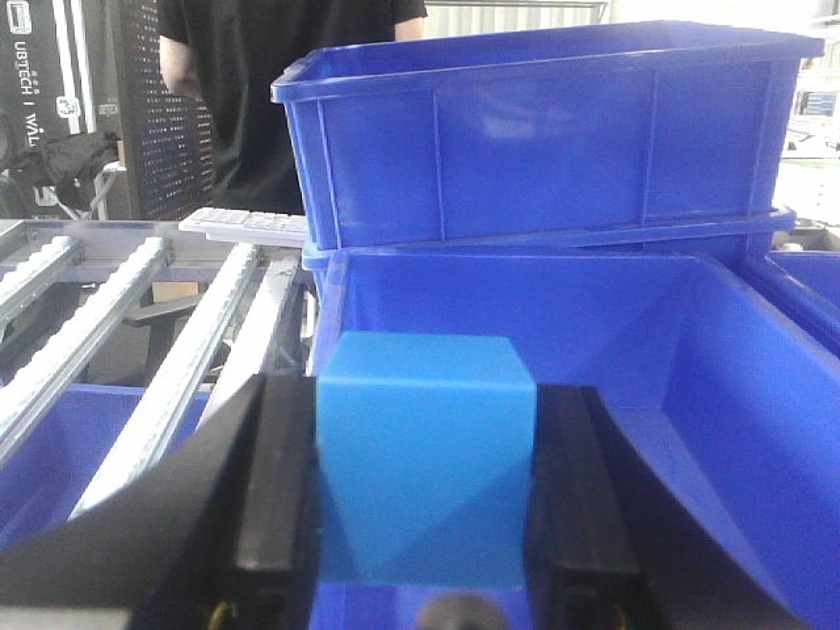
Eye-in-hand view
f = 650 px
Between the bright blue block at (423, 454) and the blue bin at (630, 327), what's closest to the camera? The bright blue block is the nearer one.
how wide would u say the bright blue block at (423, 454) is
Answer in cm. The bright blue block at (423, 454): about 3.4 cm.
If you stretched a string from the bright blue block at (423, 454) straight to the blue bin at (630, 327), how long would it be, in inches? Straight line: 22.1 in.
